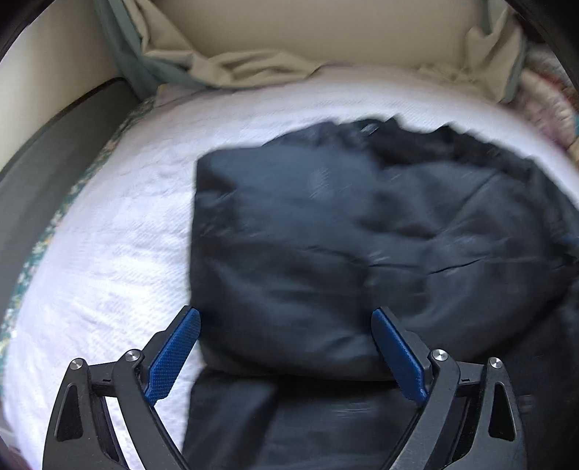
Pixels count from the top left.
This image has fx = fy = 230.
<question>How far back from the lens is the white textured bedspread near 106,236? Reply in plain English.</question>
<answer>Depth: 234 mm.</answer>
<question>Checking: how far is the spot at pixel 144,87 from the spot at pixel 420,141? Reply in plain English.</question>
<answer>939 mm or so.</answer>
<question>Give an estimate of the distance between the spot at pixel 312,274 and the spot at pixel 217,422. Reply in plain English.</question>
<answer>About 92 mm, straight-line.</answer>
